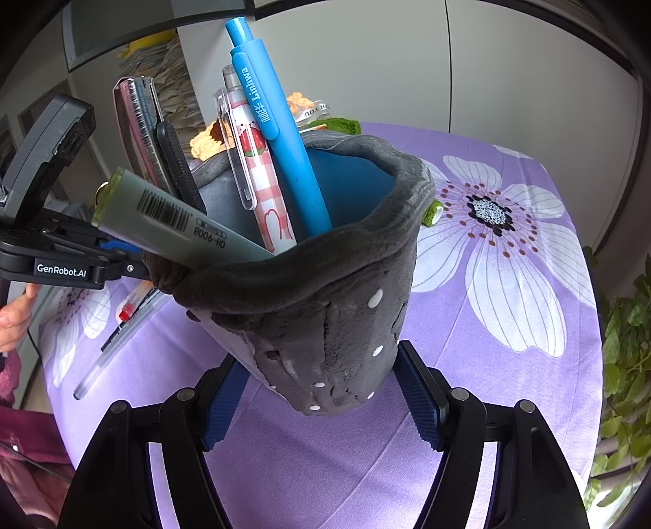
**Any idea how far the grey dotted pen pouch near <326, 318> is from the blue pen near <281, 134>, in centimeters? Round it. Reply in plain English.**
The distance of the grey dotted pen pouch near <326, 318> from the blue pen near <281, 134> is about 5 cm.

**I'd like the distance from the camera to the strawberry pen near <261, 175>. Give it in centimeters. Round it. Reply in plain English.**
The range from the camera to the strawberry pen near <261, 175> is 7 cm.

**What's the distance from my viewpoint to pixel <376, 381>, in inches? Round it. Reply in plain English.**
Pixel <376, 381> lies at roughly 3 in from the camera.

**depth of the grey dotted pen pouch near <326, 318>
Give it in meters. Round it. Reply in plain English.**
From the lens, the grey dotted pen pouch near <326, 318> is about 0.05 m away.

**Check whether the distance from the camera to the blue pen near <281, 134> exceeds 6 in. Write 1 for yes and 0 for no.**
0

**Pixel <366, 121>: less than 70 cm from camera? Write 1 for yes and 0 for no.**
1

